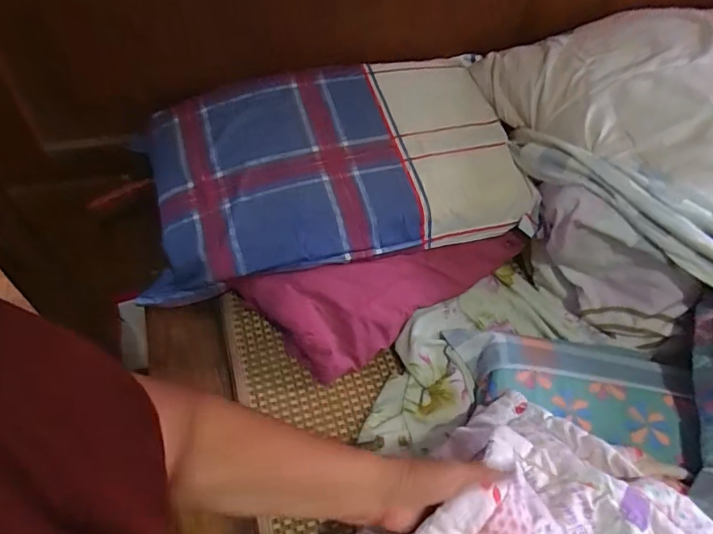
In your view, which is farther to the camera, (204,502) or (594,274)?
(594,274)

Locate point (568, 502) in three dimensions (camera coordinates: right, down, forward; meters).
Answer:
(0.202, 0.225, 0.461)

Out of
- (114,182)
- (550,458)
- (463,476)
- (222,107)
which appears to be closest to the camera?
(463,476)

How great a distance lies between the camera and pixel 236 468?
37.0 cm

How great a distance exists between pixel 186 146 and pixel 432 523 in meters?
0.739

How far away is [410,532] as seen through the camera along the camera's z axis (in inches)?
16.87

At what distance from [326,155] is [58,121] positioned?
17.89 inches

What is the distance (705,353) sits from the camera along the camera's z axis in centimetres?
61.8

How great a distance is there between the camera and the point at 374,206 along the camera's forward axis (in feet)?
2.458

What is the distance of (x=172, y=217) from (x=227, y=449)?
0.462 m

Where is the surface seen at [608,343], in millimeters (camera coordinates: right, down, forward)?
(381, 116, 733)

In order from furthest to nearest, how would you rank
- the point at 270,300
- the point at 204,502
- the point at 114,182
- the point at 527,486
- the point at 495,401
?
1. the point at 114,182
2. the point at 270,300
3. the point at 495,401
4. the point at 527,486
5. the point at 204,502

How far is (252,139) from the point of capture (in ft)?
2.519

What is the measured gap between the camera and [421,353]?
0.702m

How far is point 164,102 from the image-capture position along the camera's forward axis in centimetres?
85.5

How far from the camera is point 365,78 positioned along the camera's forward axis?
33.92 inches

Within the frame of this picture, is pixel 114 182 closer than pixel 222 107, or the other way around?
pixel 222 107

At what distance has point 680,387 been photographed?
656 mm

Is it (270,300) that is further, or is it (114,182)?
(114,182)

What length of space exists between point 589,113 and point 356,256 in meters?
0.399

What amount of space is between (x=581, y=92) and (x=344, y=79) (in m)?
0.388

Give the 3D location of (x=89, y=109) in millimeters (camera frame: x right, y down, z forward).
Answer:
(-447, -264, 812)

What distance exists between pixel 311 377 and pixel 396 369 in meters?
0.129
